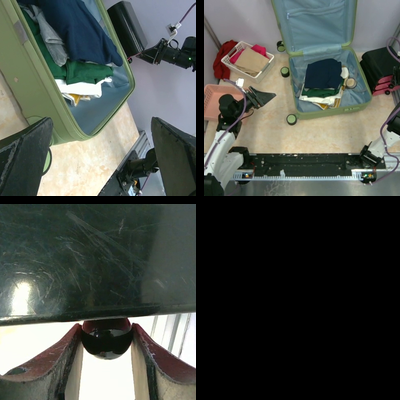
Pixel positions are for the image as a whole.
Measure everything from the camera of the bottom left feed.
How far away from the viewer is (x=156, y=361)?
83 mm

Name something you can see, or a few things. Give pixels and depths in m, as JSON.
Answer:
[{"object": "black round knob", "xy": [106, 337], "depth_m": 0.124}]

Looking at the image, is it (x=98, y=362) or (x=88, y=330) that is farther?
(x=98, y=362)

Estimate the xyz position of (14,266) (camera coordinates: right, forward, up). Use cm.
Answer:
(-3.5, 9.7, 1.5)

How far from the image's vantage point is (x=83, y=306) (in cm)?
10.0

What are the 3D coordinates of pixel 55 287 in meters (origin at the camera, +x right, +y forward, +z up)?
(-0.018, 0.098, 0.006)

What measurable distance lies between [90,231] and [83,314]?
0.119 ft

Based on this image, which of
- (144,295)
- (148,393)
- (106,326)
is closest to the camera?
(148,393)

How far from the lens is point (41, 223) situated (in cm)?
9.4

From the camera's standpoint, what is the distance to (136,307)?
100 millimetres

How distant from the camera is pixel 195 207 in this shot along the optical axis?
95mm

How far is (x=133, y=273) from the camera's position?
0.10 meters

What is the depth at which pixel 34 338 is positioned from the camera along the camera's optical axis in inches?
11.51

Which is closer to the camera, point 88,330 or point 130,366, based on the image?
point 88,330

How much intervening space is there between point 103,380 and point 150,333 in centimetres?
8.9

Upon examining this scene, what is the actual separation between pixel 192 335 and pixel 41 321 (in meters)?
0.26

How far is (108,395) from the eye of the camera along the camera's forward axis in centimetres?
29.7
